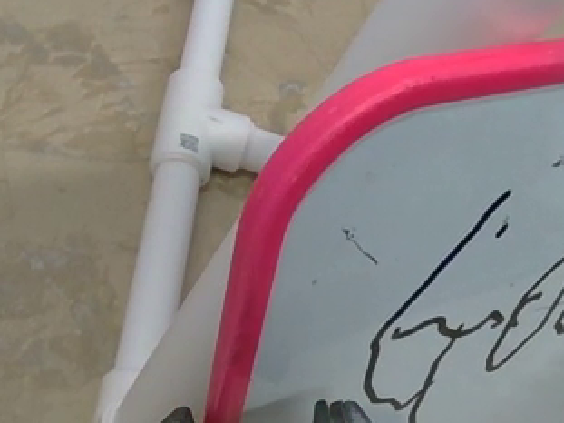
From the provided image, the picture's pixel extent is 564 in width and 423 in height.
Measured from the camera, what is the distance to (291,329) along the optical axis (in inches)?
5.21

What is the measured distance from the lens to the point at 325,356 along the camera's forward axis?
14.4 centimetres

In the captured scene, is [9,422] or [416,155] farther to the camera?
[9,422]

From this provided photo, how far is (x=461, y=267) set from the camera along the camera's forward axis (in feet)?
0.488

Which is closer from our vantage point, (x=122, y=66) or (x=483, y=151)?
(x=483, y=151)

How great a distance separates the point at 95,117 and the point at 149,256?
4.00 inches

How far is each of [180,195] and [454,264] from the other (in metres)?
0.293

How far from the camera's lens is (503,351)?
0.187 metres

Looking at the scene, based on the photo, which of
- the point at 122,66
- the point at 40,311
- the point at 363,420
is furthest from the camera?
the point at 122,66

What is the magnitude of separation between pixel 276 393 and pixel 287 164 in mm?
53

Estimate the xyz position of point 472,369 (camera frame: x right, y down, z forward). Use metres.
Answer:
(0.046, 0.038, 0.184)

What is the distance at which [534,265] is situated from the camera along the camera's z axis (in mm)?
164

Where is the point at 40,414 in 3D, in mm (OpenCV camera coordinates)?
(-112, 94, 357)

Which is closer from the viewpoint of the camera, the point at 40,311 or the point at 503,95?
the point at 503,95

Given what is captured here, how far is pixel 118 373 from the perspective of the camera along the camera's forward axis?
1.210 ft

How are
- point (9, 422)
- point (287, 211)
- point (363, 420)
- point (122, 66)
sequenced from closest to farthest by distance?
1. point (287, 211)
2. point (363, 420)
3. point (9, 422)
4. point (122, 66)

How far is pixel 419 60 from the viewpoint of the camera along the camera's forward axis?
0.364 ft

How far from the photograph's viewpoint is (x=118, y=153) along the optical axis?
0.451 m

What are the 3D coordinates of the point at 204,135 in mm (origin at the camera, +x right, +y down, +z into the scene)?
(-44, -42, 447)

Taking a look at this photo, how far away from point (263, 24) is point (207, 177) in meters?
0.151

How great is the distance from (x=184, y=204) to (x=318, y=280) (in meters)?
0.303

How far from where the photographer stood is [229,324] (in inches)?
4.94

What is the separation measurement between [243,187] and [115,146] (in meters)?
0.078
